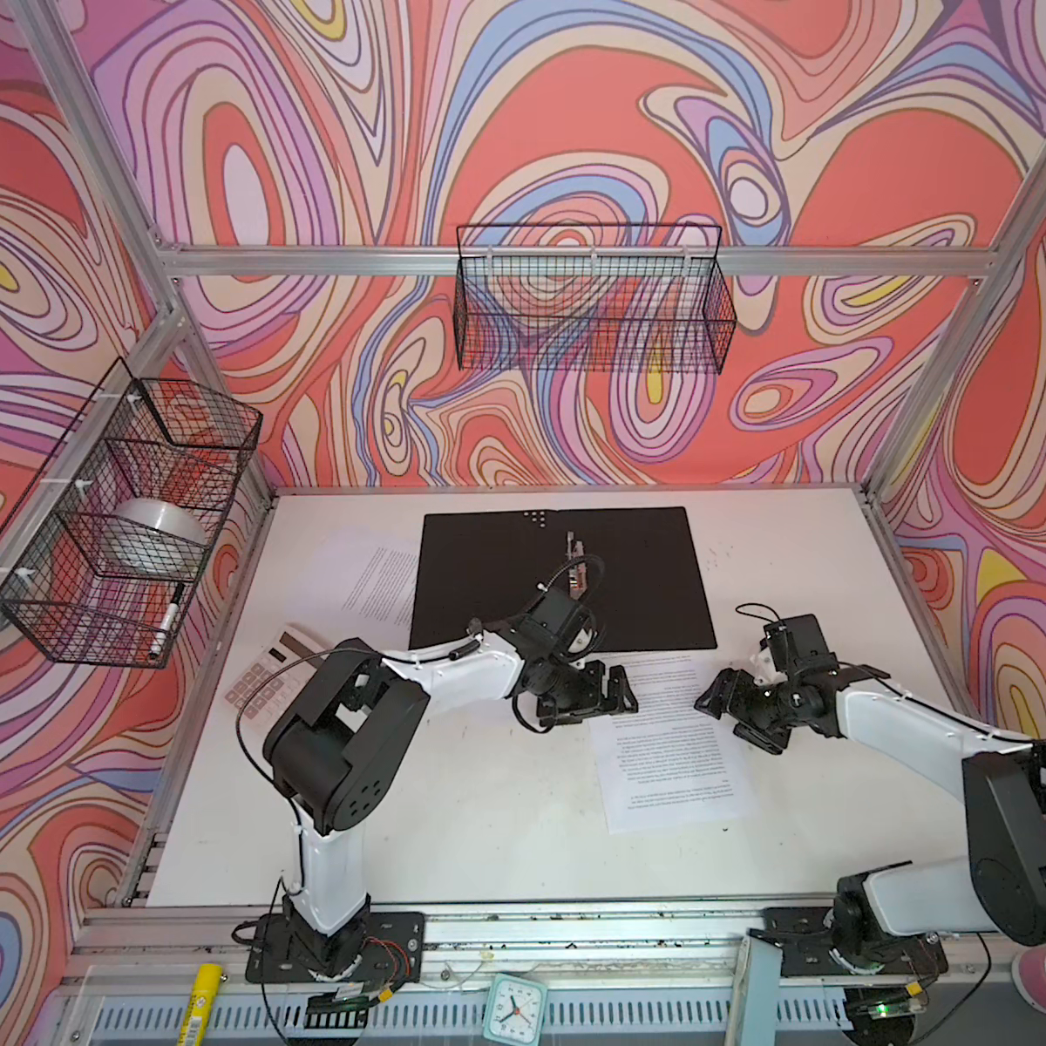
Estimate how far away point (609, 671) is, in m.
0.859
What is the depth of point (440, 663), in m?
0.577
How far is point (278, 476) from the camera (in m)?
1.238
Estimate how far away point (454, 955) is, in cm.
74.7
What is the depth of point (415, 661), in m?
0.554
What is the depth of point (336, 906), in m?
0.619
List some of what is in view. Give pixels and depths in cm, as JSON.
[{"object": "silver tape roll", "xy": [152, 533], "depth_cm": 70.4}]
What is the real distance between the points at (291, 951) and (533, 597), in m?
0.584
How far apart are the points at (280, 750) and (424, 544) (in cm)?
66.0
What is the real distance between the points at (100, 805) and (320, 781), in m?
0.523
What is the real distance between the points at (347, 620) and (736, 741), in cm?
63.4
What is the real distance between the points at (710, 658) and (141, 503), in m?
0.812
